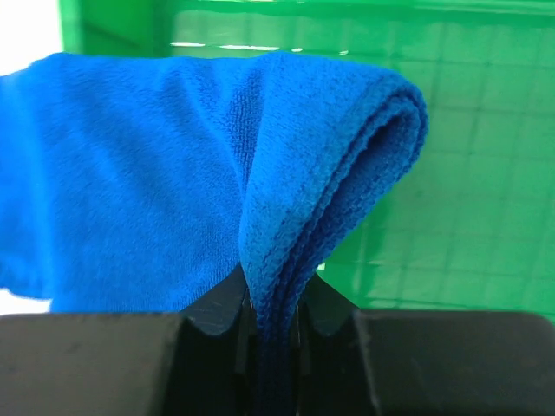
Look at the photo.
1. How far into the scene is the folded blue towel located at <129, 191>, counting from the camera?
Around 15.7 centimeters.
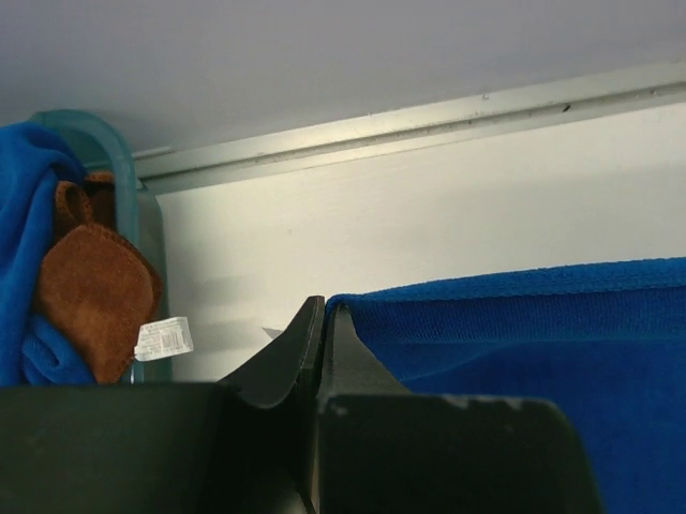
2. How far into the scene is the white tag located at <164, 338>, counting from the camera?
Around 27.3 centimeters.
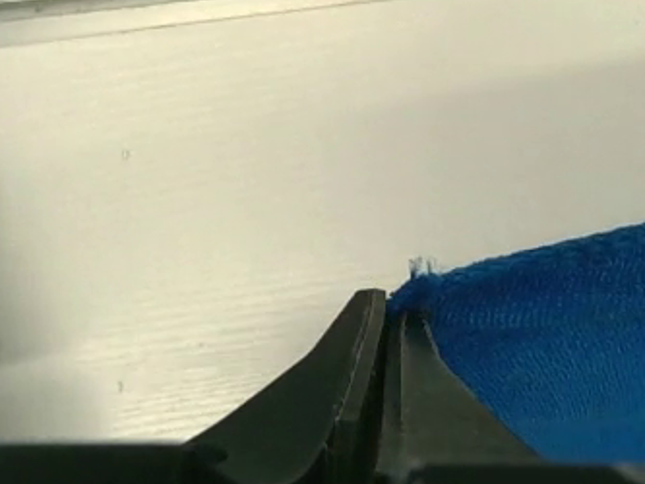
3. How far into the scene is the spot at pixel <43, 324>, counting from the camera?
Around 31.7 centimeters.
